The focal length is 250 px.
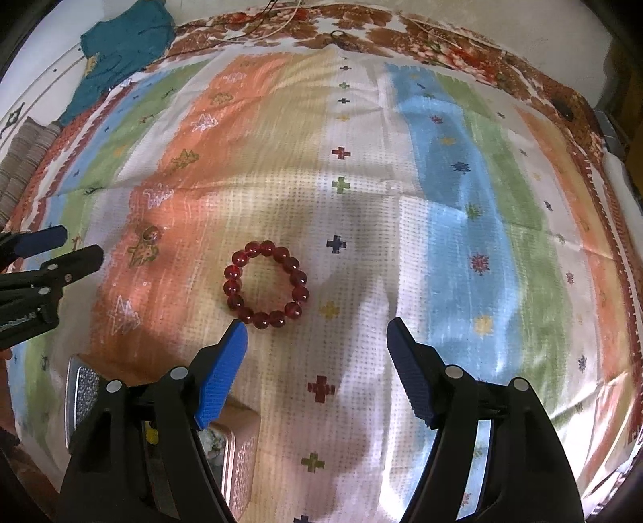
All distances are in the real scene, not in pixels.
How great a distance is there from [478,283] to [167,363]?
0.923ft

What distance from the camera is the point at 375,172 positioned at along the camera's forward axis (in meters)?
0.229

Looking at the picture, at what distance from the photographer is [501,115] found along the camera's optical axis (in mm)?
330

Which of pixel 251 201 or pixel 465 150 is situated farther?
pixel 465 150

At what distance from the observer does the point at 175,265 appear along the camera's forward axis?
0.198 metres

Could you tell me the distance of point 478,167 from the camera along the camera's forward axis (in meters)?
0.247

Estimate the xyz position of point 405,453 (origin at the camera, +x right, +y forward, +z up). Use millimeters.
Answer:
(63, 137, -143)

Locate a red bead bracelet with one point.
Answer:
(267, 285)

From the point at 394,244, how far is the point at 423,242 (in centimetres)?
3.0

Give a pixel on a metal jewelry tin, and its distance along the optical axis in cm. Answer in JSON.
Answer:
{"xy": [241, 445], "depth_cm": 10.4}

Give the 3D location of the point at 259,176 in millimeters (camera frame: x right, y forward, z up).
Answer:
(-58, 219, 83)

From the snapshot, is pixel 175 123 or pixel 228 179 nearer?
pixel 228 179

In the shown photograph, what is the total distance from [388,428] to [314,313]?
104mm

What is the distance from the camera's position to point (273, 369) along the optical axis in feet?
0.553

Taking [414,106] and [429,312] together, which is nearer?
[429,312]

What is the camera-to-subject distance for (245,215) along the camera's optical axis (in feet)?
0.714

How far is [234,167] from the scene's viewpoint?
0.231 meters

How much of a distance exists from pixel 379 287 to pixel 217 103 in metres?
0.342

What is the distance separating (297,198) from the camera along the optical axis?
0.715 ft
